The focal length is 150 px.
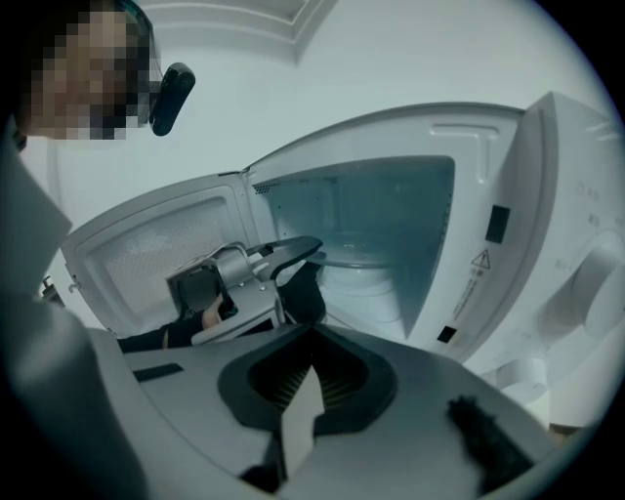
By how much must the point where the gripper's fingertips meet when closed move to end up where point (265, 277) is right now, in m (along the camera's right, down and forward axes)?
(-0.041, -0.027, 0.033)

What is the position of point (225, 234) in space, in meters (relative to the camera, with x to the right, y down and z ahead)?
(-0.166, -0.030, 0.250)

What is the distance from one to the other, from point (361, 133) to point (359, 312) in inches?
8.36

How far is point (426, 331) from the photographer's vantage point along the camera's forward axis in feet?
0.376

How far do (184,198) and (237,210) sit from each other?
0.093 meters

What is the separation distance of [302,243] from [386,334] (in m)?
0.156

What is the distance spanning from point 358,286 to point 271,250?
6.59 inches

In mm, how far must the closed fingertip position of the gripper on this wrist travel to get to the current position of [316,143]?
157

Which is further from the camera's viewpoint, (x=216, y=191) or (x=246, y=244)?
(x=246, y=244)

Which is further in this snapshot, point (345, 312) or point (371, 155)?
point (345, 312)

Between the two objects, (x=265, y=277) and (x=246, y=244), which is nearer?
(x=265, y=277)

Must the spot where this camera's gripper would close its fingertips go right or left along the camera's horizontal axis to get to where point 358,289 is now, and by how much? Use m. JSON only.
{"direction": "right", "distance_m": 0.085}

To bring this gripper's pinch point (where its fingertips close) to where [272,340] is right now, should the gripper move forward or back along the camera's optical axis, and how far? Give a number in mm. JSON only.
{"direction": "back", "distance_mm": 32}

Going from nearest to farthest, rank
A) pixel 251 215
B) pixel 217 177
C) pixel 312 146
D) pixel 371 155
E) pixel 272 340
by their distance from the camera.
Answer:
pixel 272 340 → pixel 371 155 → pixel 312 146 → pixel 217 177 → pixel 251 215

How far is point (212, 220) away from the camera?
0.743 feet

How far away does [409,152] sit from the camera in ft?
0.255

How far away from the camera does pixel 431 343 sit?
113 mm

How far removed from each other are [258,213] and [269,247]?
0.135 metres

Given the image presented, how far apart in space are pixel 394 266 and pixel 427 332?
0.180m

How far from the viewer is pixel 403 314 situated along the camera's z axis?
0.172 meters

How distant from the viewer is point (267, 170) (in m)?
0.192

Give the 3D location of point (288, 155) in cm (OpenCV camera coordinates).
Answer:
(-3.0, -11.0, 15.2)

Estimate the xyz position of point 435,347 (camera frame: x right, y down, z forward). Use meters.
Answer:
(0.124, 0.099, 0.110)

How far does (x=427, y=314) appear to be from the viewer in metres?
0.110

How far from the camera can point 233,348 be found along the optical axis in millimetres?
62

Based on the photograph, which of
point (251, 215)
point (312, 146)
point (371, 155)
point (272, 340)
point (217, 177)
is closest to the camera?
point (272, 340)

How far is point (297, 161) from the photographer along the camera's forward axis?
148 mm
